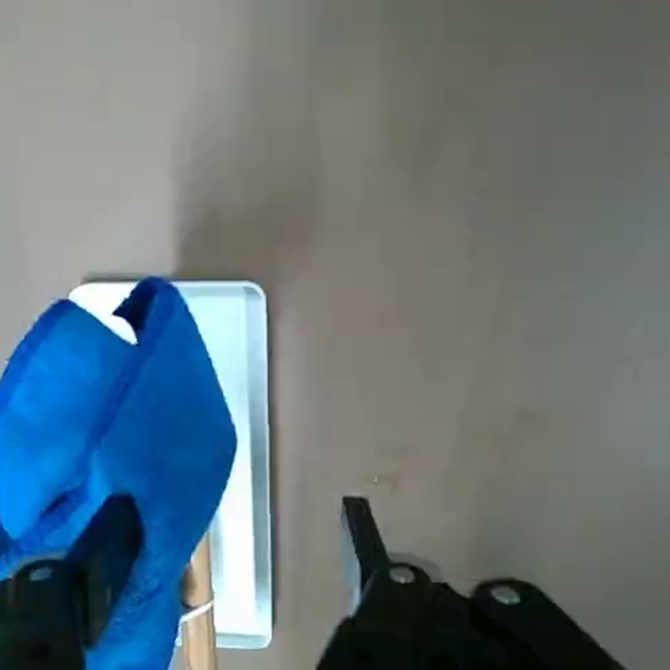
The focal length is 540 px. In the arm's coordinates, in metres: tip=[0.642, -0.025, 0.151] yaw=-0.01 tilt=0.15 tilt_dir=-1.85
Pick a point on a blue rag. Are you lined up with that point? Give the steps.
Blue rag: pixel (99, 415)
Spot straight below the gripper: (267, 363)
Error right in the picture ≈ -0.039 m
Error up in the picture ≈ 0.031 m (measured in the arm's xy plane; from this camera angle, the point appears below the landing spot)
Picture right, in the arm's axes = (cos(yaw), sin(yaw)) = (cos(-0.01), sin(-0.01)) = (1.000, -0.010)
Picture up, in the arm's axes = (-sin(yaw), cos(yaw)) = (0.010, 1.000)
Move = error right · picture right + error up · picture up = -0.039 · (1.000, -0.010) + 0.031 · (0.010, 1.000) = (-0.039, 0.031) m
Goal = tip + move = (0.642, -0.025) + (-0.039, 0.031) = (0.603, 0.006) m
Distance to move = √((-0.039)² + 0.031²) = 0.050 m
Lined up (within 0.02 m)? 0.050 ≥ 0.02, so no
